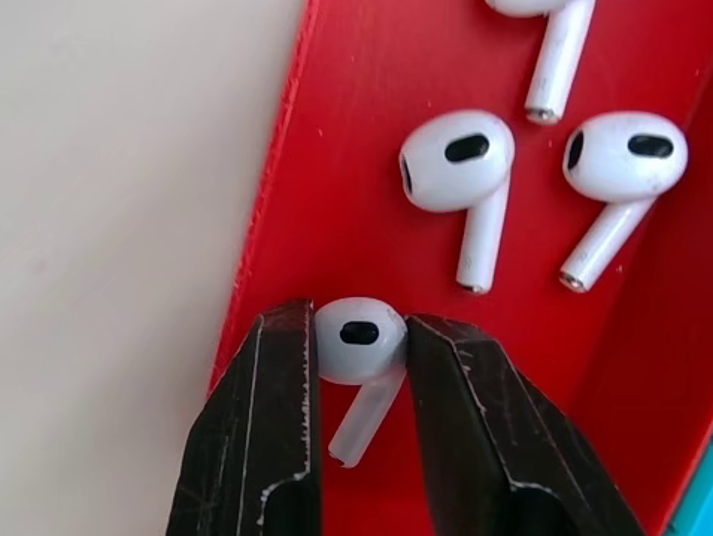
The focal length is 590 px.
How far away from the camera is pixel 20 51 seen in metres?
0.09

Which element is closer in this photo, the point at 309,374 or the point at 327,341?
the point at 309,374

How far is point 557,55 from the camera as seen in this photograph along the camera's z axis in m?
0.10

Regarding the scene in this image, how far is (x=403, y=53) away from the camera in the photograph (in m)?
0.10

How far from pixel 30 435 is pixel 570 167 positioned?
108mm

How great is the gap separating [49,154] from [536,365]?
0.313 feet

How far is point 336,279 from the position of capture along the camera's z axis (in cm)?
10.5

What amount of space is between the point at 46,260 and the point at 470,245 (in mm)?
73

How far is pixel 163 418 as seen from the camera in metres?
0.11

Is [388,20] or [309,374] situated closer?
[309,374]

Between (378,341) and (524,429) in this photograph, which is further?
(378,341)

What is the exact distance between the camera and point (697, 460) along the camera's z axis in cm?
8.9

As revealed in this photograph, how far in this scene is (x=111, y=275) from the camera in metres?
0.10

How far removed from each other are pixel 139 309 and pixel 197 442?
4.6 centimetres

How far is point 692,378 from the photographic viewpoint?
0.305 feet

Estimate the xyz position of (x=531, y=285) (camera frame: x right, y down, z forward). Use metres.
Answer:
(0.032, 0.003, 0.111)

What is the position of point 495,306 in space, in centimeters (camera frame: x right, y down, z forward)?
(2.6, 0.7, 11.1)
